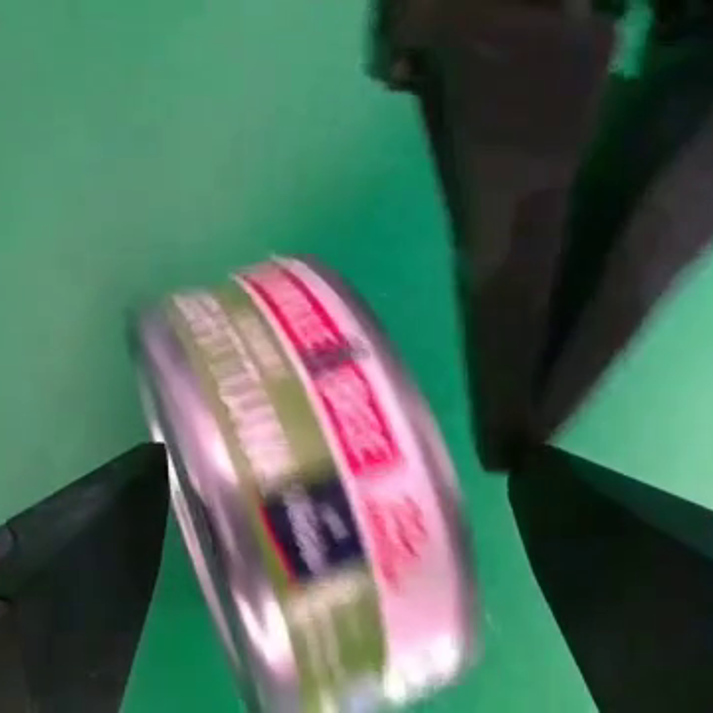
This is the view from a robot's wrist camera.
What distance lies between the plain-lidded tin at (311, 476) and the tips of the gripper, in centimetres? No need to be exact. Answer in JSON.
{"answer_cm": 2}
